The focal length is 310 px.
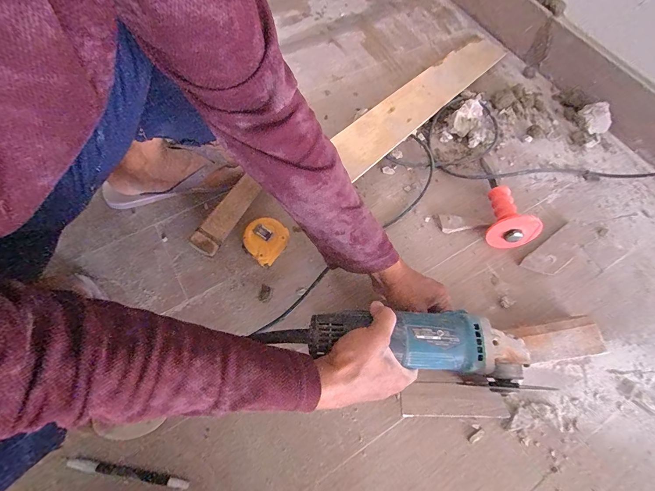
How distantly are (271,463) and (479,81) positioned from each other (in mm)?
793

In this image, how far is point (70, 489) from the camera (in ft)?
1.19

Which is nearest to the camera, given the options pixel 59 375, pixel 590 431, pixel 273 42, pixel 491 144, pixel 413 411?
pixel 59 375

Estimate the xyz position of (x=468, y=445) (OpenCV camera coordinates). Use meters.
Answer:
(0.184, 0.262, 0.407)

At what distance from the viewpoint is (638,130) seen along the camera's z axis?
597 mm

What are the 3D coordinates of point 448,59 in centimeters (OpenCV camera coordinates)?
(26.1, -40.1, 67.1)

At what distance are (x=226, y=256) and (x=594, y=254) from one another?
0.62m

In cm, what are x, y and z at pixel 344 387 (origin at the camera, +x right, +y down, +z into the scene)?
(1.5, 12.9, 28.1)

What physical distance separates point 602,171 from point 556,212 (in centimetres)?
13.6

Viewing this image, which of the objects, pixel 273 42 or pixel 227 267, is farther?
pixel 227 267

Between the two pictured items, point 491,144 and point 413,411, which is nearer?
point 413,411

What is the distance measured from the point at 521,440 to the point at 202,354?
1.398ft

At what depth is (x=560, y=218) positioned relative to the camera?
1.808ft

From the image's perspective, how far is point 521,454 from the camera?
1.335ft

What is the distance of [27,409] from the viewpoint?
0.20 meters

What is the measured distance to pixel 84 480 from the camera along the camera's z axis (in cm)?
37.0

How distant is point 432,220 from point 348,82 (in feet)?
1.17

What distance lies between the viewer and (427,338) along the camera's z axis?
0.33 meters

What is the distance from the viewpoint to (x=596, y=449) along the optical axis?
41.2cm

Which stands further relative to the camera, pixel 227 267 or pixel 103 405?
pixel 227 267

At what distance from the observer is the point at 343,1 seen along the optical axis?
75.3cm

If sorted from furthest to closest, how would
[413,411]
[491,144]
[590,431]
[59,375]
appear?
[491,144] → [590,431] → [413,411] → [59,375]

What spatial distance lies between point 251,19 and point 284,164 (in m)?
0.12
